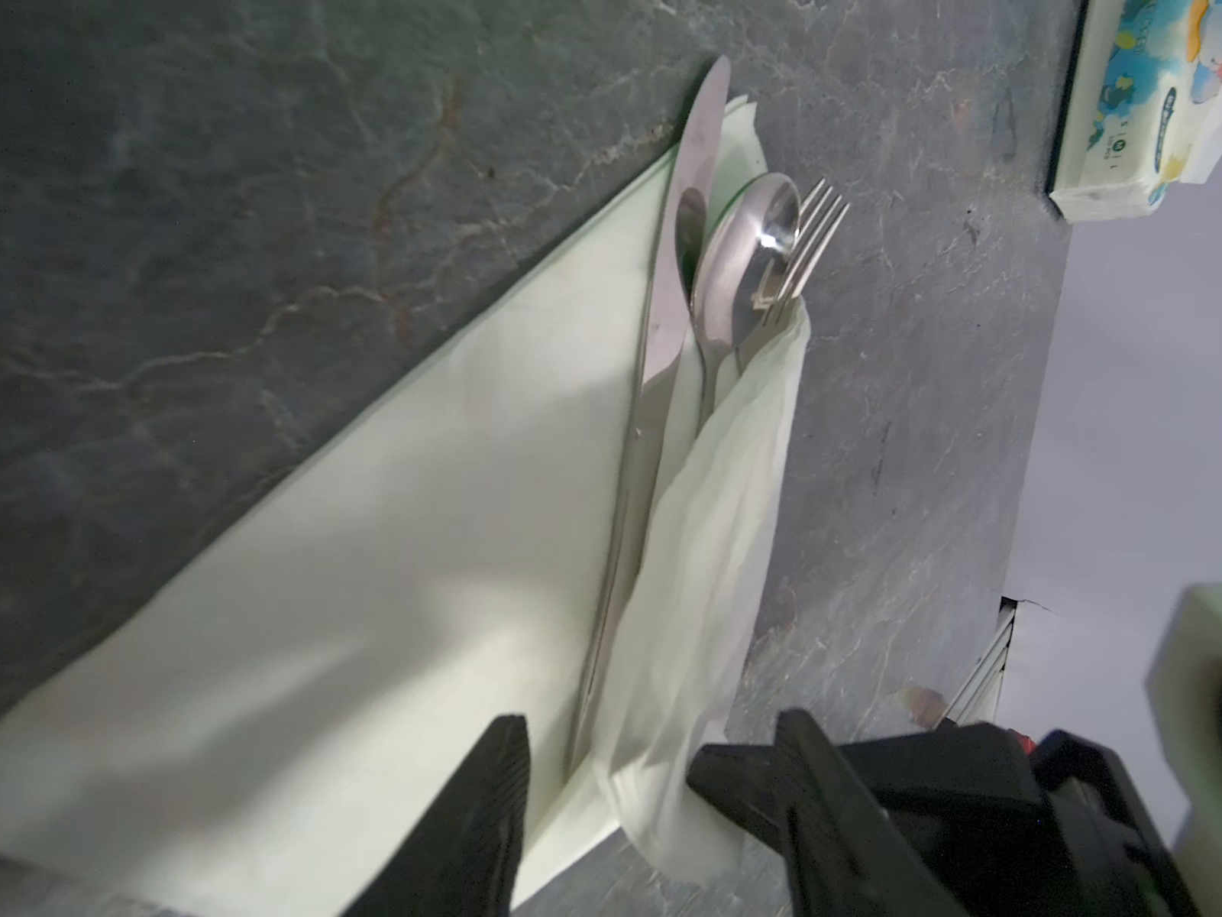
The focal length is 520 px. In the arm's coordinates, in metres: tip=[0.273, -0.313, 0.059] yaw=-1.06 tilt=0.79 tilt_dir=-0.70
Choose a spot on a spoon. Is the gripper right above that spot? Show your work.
Spoon: pixel (751, 237)
Spot straight below the gripper: (517, 652)
Error right in the picture ≈ 0.067 m
Error up in the picture ≈ 0.093 m
Picture right, in the arm's axes = (cos(yaw), sin(yaw)) = (cos(-1.06), sin(-1.06)) = (0.489, -0.872)
Picture up, in the arm's axes = (-sin(yaw), cos(yaw)) = (0.872, 0.489)
Move = error right × picture right + error up × picture up = 0.067 × (0.489, -0.872) + 0.093 × (0.872, 0.489) = (0.114, -0.013) m
Goal = tip + move = (0.273, -0.313) + (0.114, -0.013) = (0.387, -0.326) m
Distance to move = √(0.114² + (-0.013)²) = 0.115 m
Lined up (within 0.02 m)? 0.115 ≥ 0.02, so no
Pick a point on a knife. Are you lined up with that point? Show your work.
Knife: pixel (686, 205)
Spot straight below the gripper: (517, 652)
Error right in the picture ≈ 0.053 m
Error up in the picture ≈ 0.100 m
Picture right, in the arm's axes = (cos(yaw), sin(yaw)) = (cos(-1.06), sin(-1.06)) = (0.489, -0.872)
Picture up, in the arm's axes = (-sin(yaw), cos(yaw)) = (0.872, 0.489)
Move = error right × picture right + error up × picture up = 0.053 × (0.489, -0.872) + 0.100 × (0.872, 0.489) = (0.113, 0.003) m
Goal = tip + move = (0.273, -0.313) + (0.113, 0.003) = (0.386, -0.310) m
Distance to move = √(0.113² + 0.003²) = 0.113 m
Lined up (within 0.02 m)? 0.113 ≥ 0.02, so no
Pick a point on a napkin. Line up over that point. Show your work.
Napkin: pixel (227, 762)
Spot straight below the gripper: (517, 652)
Error right in the picture ≈ -0.054 m
Error up in the picture ≈ 0.004 m
Picture right, in the arm's axes = (cos(yaw), sin(yaw)) = (cos(-1.06), sin(-1.06)) = (0.489, -0.872)
Picture up, in the arm's axes = (-sin(yaw), cos(yaw)) = (0.872, 0.489)
Move = error right × picture right + error up × picture up = -0.054 × (0.489, -0.872) + 0.004 × (0.872, 0.489) = (-0.023, 0.049) m
Goal = tip + move = (0.273, -0.313) + (-0.023, 0.049) = (0.250, -0.264) m
Distance to move = √((-0.023)² + 0.049²) = 0.054 m
Lined up to begin with (within 0.02 m)? 0.054 ≥ 0.02, so no
